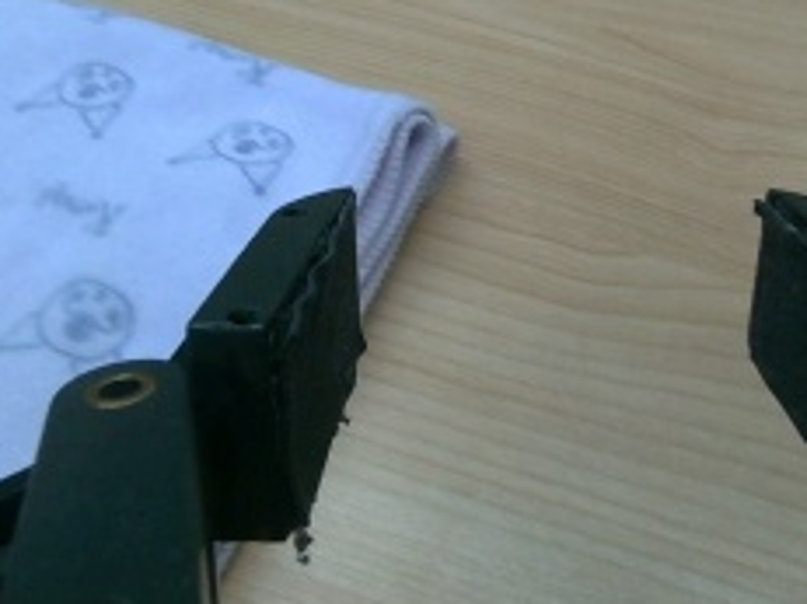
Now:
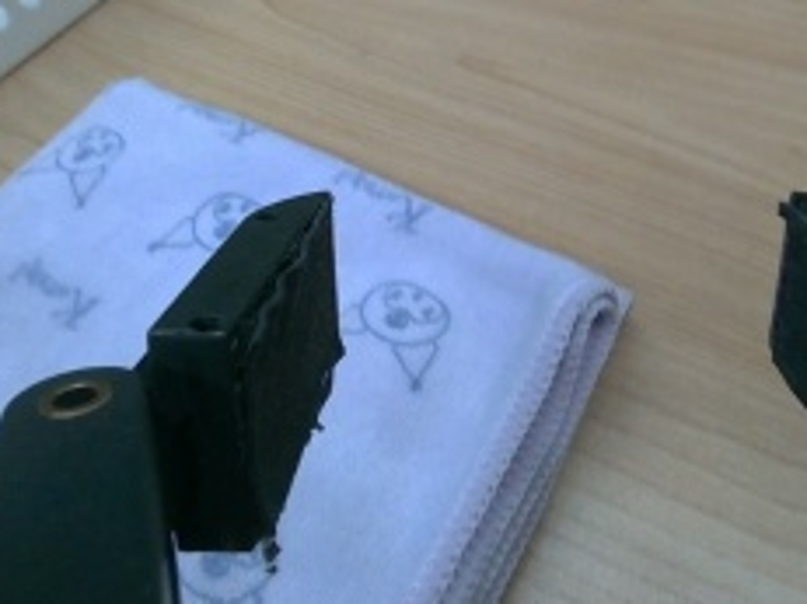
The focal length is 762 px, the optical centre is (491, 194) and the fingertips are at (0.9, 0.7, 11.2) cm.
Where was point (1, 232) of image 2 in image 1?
out of view
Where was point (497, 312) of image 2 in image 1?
[332, 136]
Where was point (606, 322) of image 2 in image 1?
[425, 137]
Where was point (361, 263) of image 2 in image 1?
[214, 110]
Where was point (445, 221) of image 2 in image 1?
[289, 76]
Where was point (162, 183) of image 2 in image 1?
[28, 57]
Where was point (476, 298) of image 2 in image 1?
[314, 128]
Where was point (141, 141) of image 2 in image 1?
[8, 26]
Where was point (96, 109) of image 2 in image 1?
out of view
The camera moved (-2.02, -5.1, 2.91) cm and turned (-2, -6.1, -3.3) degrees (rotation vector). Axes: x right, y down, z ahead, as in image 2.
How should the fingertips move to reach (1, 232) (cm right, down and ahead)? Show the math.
Match in image 1: out of view, so can't triangulate
Depth by eye ≈ 19.5 cm
Right of the camera = (x − centre x) × depth ÷ focal length = (1 − 491) × 19.5 ÷ 762 = -12.5 cm
Down from the camera = (y − centre y) × depth ÷ focal length = (232 − 194) × 19.5 ÷ 762 = 1.0 cm
Offset = (right, down, depth) − fingertips = (-12.5, 1.0, 19.5) − (0.9, 0.7, 11.2) = (-13.4, 0.3, 8.3) cm
Between the fingers? no
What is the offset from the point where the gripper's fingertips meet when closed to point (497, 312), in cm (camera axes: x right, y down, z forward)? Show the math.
Match in image 1: (332, 136)
Lens distortion: small
With the camera's turn undone = (332, 136) rotated by (2, 6.1, 3.3) degrees = (419, 104)
Parallax in y = 104 − 312 = -208 px
Pixels from centre = 104 − 194 = -90 px
Depth = (focal length × move down − pixels from centre × move ahead) ÷ parallax = (762 × (-5.1) − (-90) × 2.91) ÷ (-208) = (-3886.2 − (-261.9)) ÷ (-208) = -3624.3 ÷ (-208) = 17.4 cm
Right of the camera = (x − centre x) × depth ÷ focal length = (497 − 491) × 17.4 ÷ 762 = 0.1 cm
Down from the camera = (y − centre y) × depth ÷ focal length = (312 − 194) × 17.4 ÷ 762 = 2.7 cm
Offset = (right, down, depth) − fingertips = (0.1, 2.7, 17.4) − (0.9, 0.7, 11.2) = (-0.8, 2.0, 6.2) cm
Between the fingers? no
